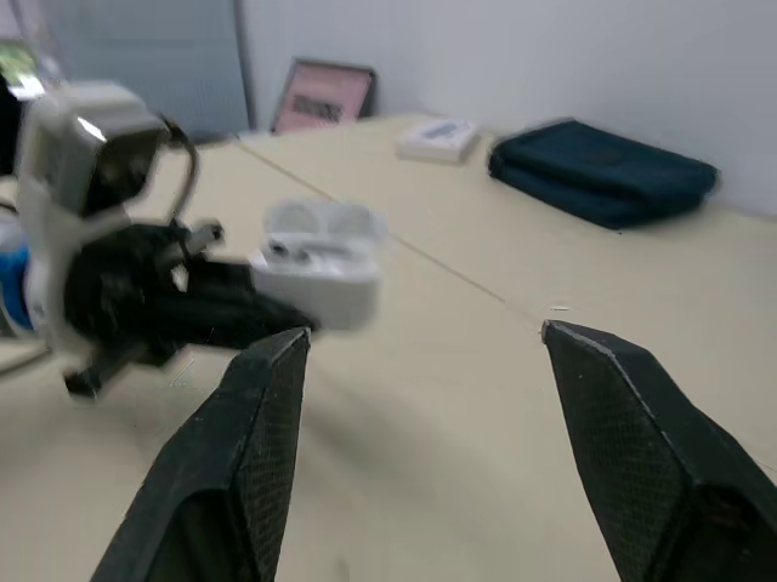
The true width of the open case at (318, 272) is fifty-five millimetres.
The range from the camera to the open case at (318, 272) is one hundred eighty-seven millimetres.
